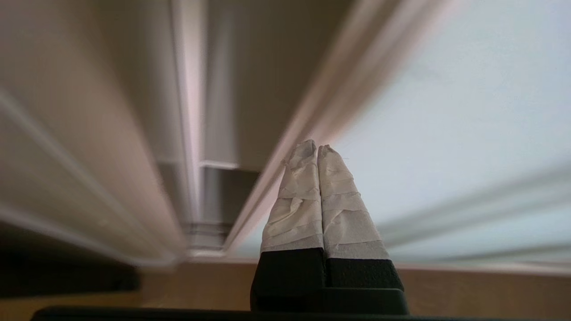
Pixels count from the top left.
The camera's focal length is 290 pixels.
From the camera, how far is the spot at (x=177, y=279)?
89.7 cm
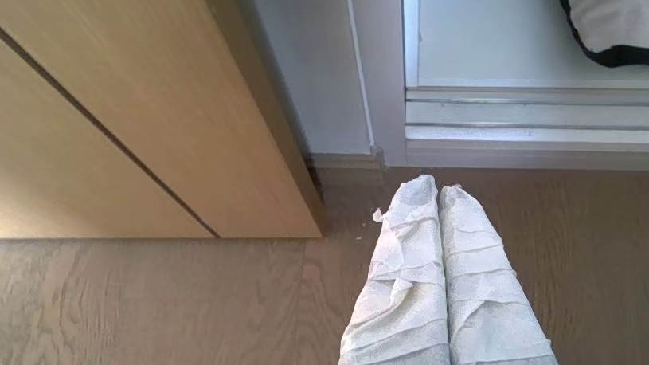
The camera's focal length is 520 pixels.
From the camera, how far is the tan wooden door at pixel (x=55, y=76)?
44.9 cm
